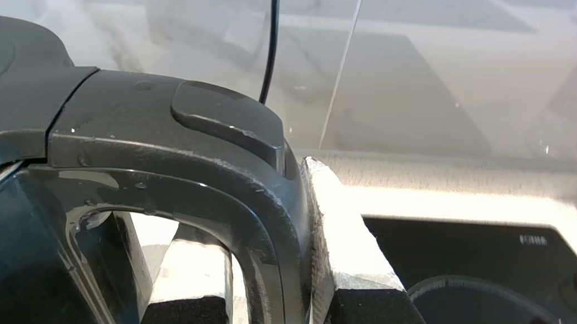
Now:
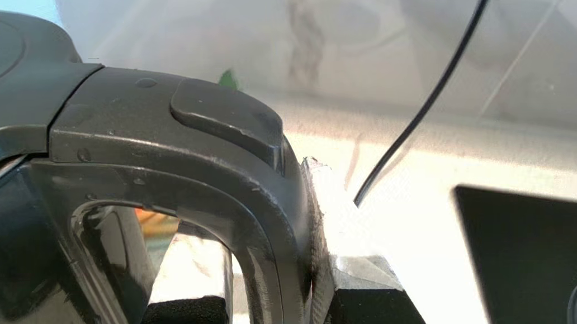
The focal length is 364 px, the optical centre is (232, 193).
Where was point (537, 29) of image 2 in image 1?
[340, 69]
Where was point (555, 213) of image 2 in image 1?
[390, 231]
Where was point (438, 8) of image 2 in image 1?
[250, 54]
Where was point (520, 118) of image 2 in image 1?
[356, 146]
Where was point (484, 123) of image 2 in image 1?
[326, 152]
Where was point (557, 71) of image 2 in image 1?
[370, 103]
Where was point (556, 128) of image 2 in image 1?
[388, 152]
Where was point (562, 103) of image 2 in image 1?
[384, 130]
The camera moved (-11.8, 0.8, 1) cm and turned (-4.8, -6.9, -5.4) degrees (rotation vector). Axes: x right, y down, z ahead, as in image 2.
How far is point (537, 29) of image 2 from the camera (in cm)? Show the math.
Same point in image 1: (340, 69)
Lens distortion: small
Without the rotation = (340, 69) rotated by (4.8, 6.9, 5.4) degrees = (408, 41)
Parallax in x = 408 − 537 = -129 px
Pixels from centre = 408 − 232 = 176 px
Depth = (focal length × move right − pixels from centre × move ahead) / parallax = (364 × (-11.8) − 176 × 1) / (-129) = (-4295.2 − 176) / (-129) = -4471.2 / (-129) = 34.7 cm
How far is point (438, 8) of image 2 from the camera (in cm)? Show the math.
Same point in image 1: (250, 54)
Lens distortion: small
Without the rotation = (250, 54) rotated by (4.8, 6.9, 5.4) degrees = (311, 20)
Parallax in x = 311 − 438 = -127 px
Pixels from centre = 311 − 232 = 79 px
Depth = (focal length × move right − pixels from centre × move ahead) / parallax = (364 × (-11.8) − 79 × 1) / (-127) = (-4295.2 − 79) / (-127) = -4374.2 / (-127) = 34.4 cm
